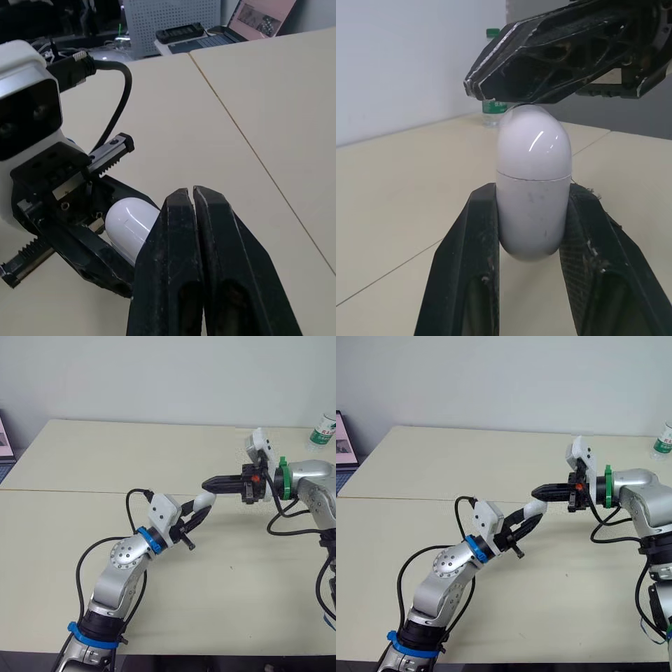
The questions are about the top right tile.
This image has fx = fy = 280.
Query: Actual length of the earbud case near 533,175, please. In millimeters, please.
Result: ~44 millimeters
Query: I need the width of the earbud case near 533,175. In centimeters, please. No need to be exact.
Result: ~2 centimeters
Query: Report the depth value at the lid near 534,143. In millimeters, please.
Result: ~70 millimeters
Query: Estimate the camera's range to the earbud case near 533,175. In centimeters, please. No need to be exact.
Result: ~7 centimeters
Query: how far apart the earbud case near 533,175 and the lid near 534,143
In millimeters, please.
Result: ~8 millimeters
